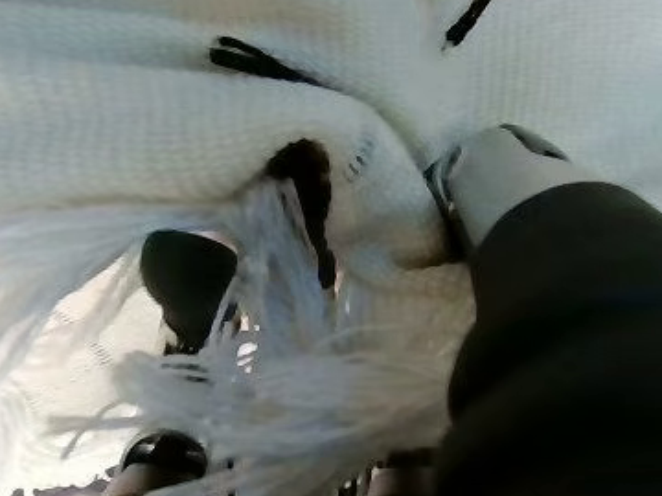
Relative to the camera, the spot at pixel [186, 267] sits at a depth of ten centimetres.
From the spot at pixel [317, 45] to the spot at pixel [241, 125] it is two centimetres.
The picture puts the spot at pixel [293, 41] at a depth of ten centimetres.
The distance from the camera to the spot at pixel [146, 116] is nine centimetres.
Seen from the camera, the spot at pixel [317, 45] lies at a depth of ten centimetres.
From the viewpoint of this photo, the spot at pixel [241, 125] is nine centimetres away.
The distance separating the spot at pixel [293, 41] and the spot at pixel [146, 116] is roughly three centimetres.
